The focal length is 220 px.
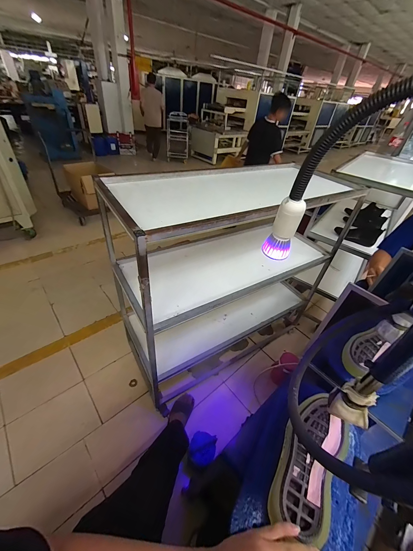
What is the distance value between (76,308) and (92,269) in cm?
36.8

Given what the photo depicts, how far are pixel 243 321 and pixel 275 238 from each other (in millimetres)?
1162

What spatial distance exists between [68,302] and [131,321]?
88.8 cm

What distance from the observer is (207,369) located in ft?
4.968

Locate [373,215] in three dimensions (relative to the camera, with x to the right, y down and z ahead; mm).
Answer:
(1265, -452, 1701)

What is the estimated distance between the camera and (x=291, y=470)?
427 millimetres

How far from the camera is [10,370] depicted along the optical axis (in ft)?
4.458

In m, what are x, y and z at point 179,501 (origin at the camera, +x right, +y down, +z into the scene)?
(-0.121, 1.018, 1.013)

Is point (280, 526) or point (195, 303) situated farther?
point (195, 303)

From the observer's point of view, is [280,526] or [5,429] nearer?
[280,526]

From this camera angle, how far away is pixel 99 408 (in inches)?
51.67

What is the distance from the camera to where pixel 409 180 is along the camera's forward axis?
204.0 cm

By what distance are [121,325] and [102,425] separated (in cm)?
62.3

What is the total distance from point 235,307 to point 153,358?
0.699m

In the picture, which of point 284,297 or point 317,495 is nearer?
point 317,495

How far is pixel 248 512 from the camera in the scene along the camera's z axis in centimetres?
40.6

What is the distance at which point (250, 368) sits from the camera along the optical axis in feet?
5.350

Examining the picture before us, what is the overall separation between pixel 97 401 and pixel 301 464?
127.3 centimetres

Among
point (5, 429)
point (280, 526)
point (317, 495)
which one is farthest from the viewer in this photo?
point (5, 429)

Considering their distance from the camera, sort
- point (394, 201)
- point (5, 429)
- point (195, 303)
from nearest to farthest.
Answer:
point (195, 303)
point (5, 429)
point (394, 201)

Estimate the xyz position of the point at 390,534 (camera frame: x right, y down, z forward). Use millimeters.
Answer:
(409, 575, 498)

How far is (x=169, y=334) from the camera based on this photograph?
3.967 feet

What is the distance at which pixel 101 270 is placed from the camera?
203.7 cm
